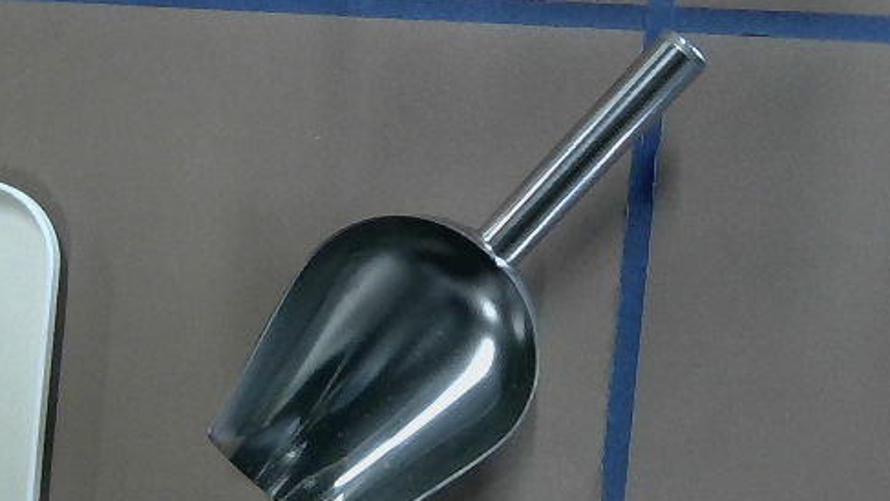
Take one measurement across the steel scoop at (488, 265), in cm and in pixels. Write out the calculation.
True span ≈ 23.4 cm
Edge pixels: (265, 490), (700, 54)
Apparent span = √((700 - 265)² + (490 - 54)²) = 616 px
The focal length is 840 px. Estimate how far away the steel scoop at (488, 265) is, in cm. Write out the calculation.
Depth = focal length · true span / apparent span = 840 · 23.4 / 616 = 31.9 cm
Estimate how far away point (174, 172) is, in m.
0.363
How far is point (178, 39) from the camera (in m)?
0.361
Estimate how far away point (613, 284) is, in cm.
33.3
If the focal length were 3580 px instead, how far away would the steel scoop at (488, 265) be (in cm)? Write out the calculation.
Depth = focal length · true span / apparent span = 3580 · 23.4 / 616 = 136.0 cm
